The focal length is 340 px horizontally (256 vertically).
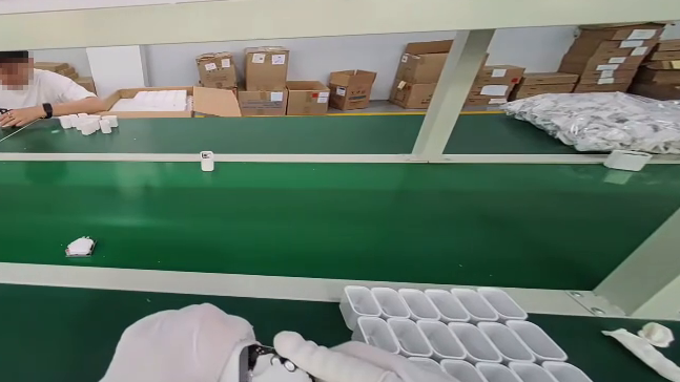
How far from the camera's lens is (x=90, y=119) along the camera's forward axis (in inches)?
33.02

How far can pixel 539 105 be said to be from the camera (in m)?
1.241

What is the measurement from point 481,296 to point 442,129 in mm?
502

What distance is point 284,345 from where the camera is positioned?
0.211 meters

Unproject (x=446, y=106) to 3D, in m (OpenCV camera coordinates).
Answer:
(0.204, -0.235, 0.831)

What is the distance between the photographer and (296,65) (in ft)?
10.315

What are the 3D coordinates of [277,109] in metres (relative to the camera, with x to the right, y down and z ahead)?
(-0.534, -1.044, 3.321)

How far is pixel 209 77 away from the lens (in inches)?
110.29

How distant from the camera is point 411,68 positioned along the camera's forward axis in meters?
3.826

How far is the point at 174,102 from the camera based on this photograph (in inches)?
51.73

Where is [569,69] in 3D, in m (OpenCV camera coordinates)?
(2.247, -1.783, 4.765)

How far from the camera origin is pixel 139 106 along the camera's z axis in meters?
1.268

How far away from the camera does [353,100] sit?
371.1cm
